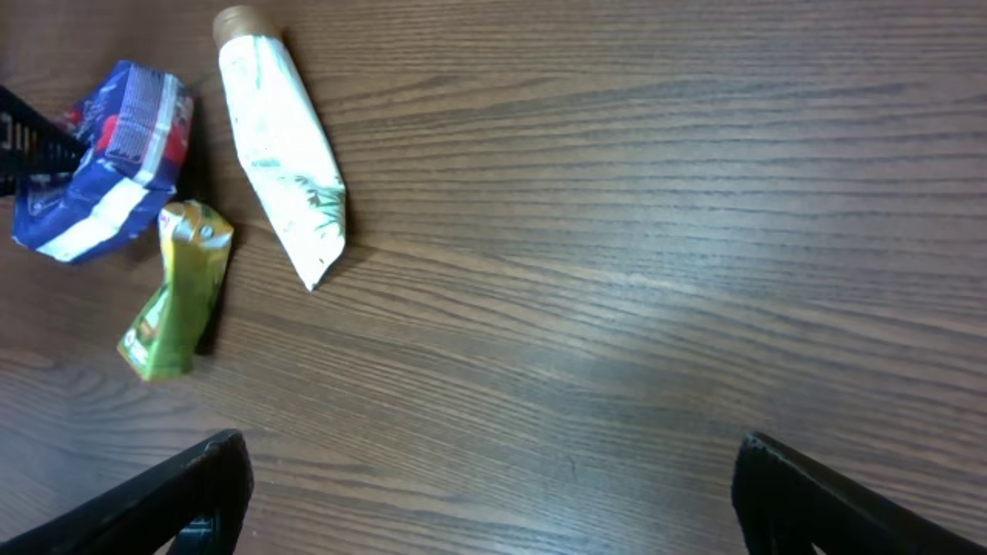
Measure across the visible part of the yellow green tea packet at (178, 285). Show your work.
Actual size ≈ 14.3 cm
Opposite edges: (149, 379), (204, 206)
Size in the image = √((204 − 149)² + (379 − 206)²) = 182 px
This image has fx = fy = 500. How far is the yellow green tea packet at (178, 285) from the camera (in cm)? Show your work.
Distance from the camera = focal length × actual size / size in the image = 500 × 14.3 / 182 = 39.3 cm
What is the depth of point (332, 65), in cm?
38.7
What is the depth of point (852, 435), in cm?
26.1
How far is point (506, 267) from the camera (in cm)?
33.1
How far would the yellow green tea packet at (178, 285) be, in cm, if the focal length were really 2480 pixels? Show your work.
Distance from the camera = focal length × actual size / size in the image = 2480 × 14.3 / 182 = 194.9 cm
